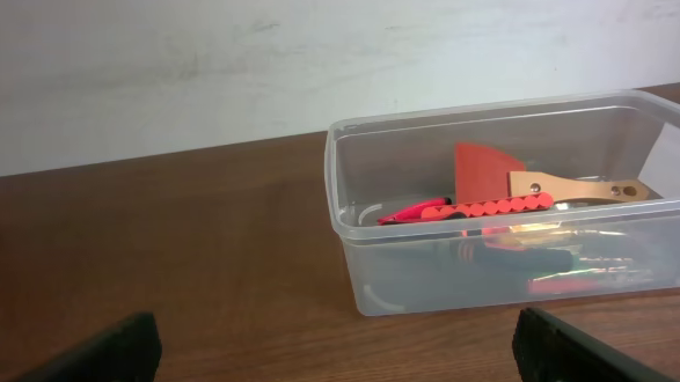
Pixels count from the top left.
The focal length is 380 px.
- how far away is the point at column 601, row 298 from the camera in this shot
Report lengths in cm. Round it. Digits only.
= 29
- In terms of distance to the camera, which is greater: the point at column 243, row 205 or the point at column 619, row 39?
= point at column 619, row 39
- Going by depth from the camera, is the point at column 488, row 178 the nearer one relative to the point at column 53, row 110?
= Yes
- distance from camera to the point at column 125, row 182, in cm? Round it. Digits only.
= 55
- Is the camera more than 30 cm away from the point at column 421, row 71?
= Yes
